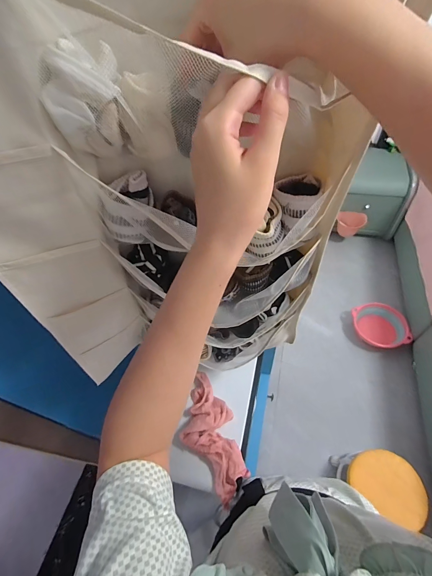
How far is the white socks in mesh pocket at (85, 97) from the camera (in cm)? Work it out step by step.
Edges: (69, 36), (99, 157)
Physical span: about 10.6 cm
Apparent span = sqrt((99 - 69)^2 + (157 - 36)^2) = 125 px
Focal length: about 280 px
Distance from the camera = focal length * physical span / apparent span = 280 * 10.6 / 125 = 23.7 cm
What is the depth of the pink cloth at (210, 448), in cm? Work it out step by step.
Edges: (198, 372), (227, 507)
Physical span: about 26.3 cm
Apparent span = sqrt((227 - 198)^2 + (507 - 372)^2) = 138 px
Distance from the camera = focal length * physical span / apparent span = 280 * 26.3 / 138 = 53.4 cm
